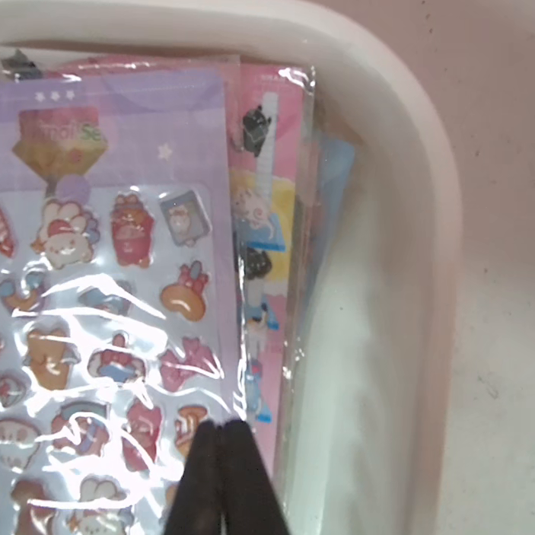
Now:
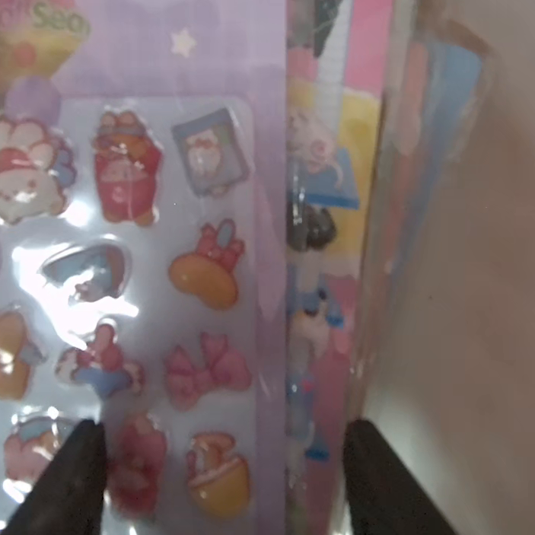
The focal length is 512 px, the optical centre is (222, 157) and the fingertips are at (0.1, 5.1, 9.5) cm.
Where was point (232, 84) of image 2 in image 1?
[196, 176]
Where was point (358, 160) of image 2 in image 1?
[283, 220]
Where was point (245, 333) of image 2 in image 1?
[211, 336]
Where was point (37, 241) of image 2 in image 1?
[74, 280]
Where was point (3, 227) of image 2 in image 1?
[52, 272]
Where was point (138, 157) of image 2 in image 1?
[139, 222]
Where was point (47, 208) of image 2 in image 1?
[81, 258]
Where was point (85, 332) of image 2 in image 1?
[106, 341]
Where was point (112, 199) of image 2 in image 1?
[123, 250]
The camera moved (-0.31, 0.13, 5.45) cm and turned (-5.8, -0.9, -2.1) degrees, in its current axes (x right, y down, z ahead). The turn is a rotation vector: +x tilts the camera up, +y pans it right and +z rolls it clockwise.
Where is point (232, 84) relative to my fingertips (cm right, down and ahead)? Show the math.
In image 1: (196, 176)
Lens distortion: small, but non-square pixels can throw off triangulation
Estimated depth ~ 9.1 cm
Right of the camera = (x - centre x) * depth / focal length = (232 - 222) * 9.1 / 512 = 0.2 cm
Down from the camera = (y - centre y) * depth / focal length = (84 - 157) * 9.1 / 512 = -1.3 cm
Offset = (right, down, depth) - fingertips = (0.2, -1.3, 9.1) - (0.1, 5.1, 9.5) = (0.1, -6.4, -0.4) cm
Would the fingertips close on that exact spot? no
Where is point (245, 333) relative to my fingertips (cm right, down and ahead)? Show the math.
In image 1: (211, 336)
Lens distortion: small, but non-square pixels can throw off triangulation
Estimated depth ~ 9.9 cm
Right of the camera ~ 0.4 cm
Down from the camera ~ 3.2 cm
Offset = (right, down, depth) - fingertips = (0.4, 3.2, 9.9) - (0.1, 5.1, 9.5) = (0.3, -1.9, 0.4) cm
Would the fingertips close on that exact spot? maybe
